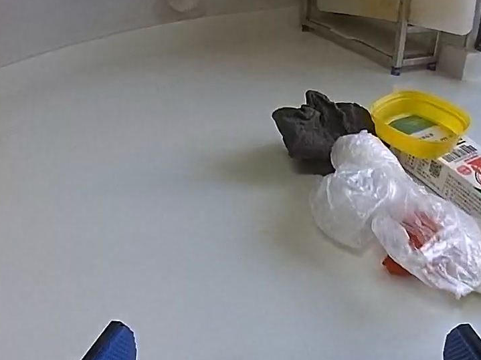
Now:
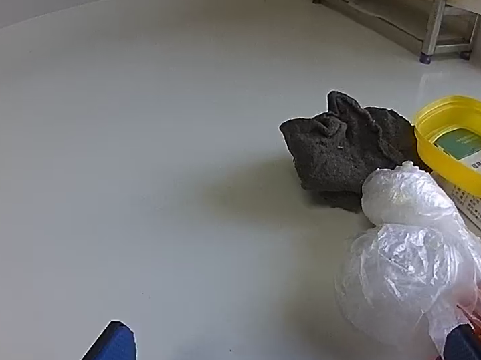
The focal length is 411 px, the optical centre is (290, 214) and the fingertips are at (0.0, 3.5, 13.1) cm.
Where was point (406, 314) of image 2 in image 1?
[357, 217]
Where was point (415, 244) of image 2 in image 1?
[365, 175]
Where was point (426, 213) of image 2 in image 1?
[374, 160]
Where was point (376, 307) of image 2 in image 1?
[338, 213]
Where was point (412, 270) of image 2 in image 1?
[362, 189]
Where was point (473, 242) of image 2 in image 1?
[413, 183]
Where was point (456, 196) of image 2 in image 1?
[407, 161]
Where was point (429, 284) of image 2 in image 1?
[373, 197]
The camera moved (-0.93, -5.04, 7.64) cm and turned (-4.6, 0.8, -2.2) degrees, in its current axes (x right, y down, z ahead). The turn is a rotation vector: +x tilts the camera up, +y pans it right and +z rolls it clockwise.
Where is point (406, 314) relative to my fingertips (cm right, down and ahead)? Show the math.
Same point in image 1: (357, 217)
Lens distortion: small
With the camera's turn undone = (357, 217) rotated by (4.6, -0.8, 2.2) degrees = (352, 186)
Disparity in y = 186 − 314 = -128 px
Pixels from centre = 186 − 214 = -28 px
Depth = (focal length × move down − pixels from centre × move ahead) ÷ disparity = (411 × (-5.04) − (-28) × 7.64) ÷ (-128) = (-2071.44 − (-213.92)) ÷ (-128) = -1857.52 ÷ (-128) = 14.5 cm
Right of the camera ≈ 4.3 cm
Down from the camera ≈ 3.7 cm
From the fingertips = (right, down, depth) − fingertips = (4.3, 3.7, 14.5) − (0.0, 3.5, 13.1) = (4.3, 0.2, 1.4) cm
Is that point where the fingertips would close? maybe
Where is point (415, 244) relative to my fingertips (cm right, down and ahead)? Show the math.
Same point in image 1: (365, 175)
Lens distortion: small
With the camera's turn undone = (365, 175) rotated by (4.6, -0.8, 2.2) degrees = (362, 144)
Disparity in y = 144 − 244 = -100 px
Pixels from centre = 144 − 214 = -70 px
Depth = (focal length × move down − pixels from centre × move ahead) ÷ disparity = (411 × (-5.04) − (-70) × 7.64) ÷ (-100) = (-2071.44 − (-534.8)) ÷ (-100) = -1536.64 ÷ (-100) = 15.4 cm
Right of the camera ≈ 4.9 cm
Down from the camera ≈ 1.2 cm
From the fingertips = (right, down, depth) − fingertips = (4.9, 1.2, 15.4) − (0.0, 3.5, 13.1) = (4.9, -2.3, 2.3) cm
Is that point where the fingertips would close? no
